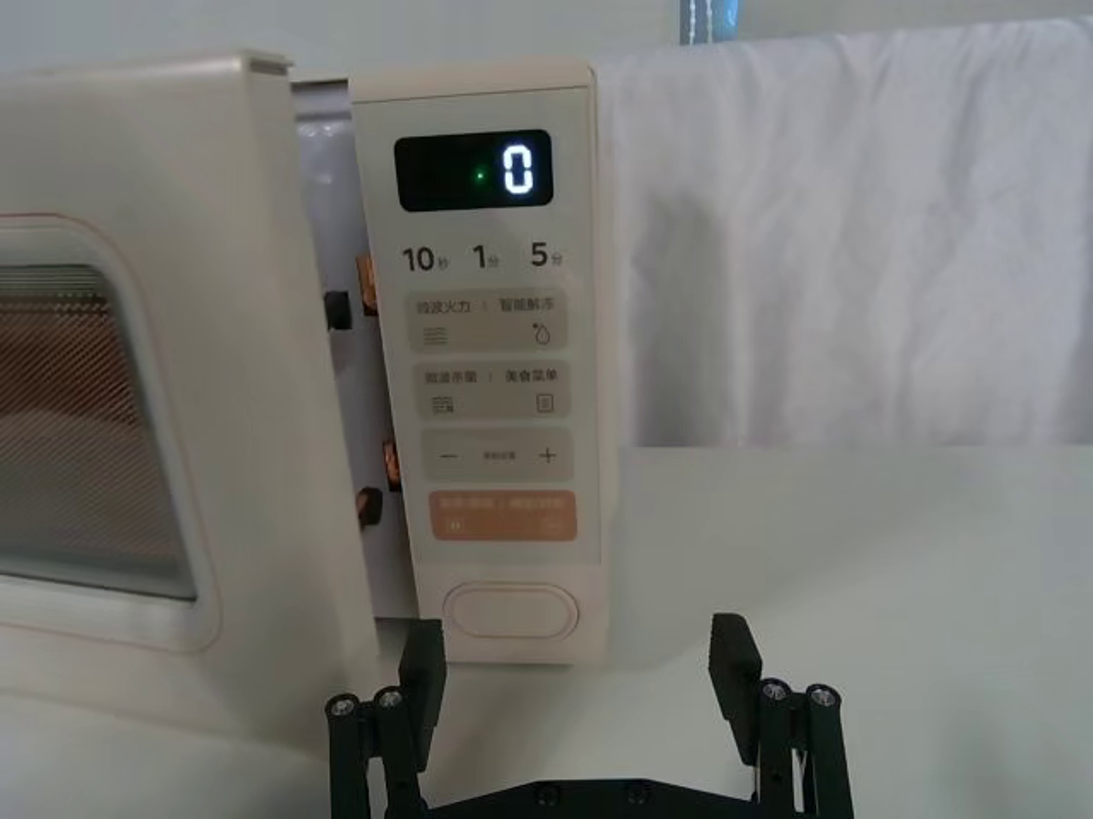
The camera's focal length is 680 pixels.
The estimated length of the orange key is 6 cm.
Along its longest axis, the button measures 6 cm.
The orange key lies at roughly 27 cm from the camera.
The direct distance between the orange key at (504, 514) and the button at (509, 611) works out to 5 cm.
